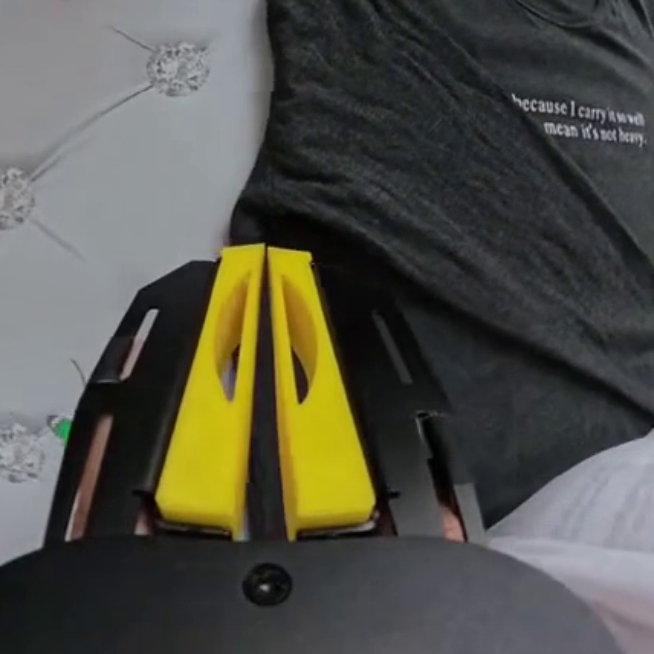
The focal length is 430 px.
Q1. Give the 3D distance separating point column 352, row 87 and point column 486, row 475.
A1. ~0.314 metres.

Q2. Work out how far point column 352, row 87 is from the camera's viewpoint.
A2. ~0.262 metres.

Q3. point column 486, row 475 vs point column 150, row 255, which is further away
A3. Point column 486, row 475.

Q4. Please estimate how far point column 25, row 164 lies from point column 298, row 104.
A4. ~0.179 metres.

Q5. camera to point column 25, row 164 distance pls
A5. ~0.211 metres.

Q6. What is the distance between the camera and point column 356, row 31?
A6. ~0.256 metres.

Q7. Depth to point column 298, row 104, please.
A7. ~0.241 metres.

Q8. Camera-to-point column 158, row 43 range?
A8. ~0.226 metres.

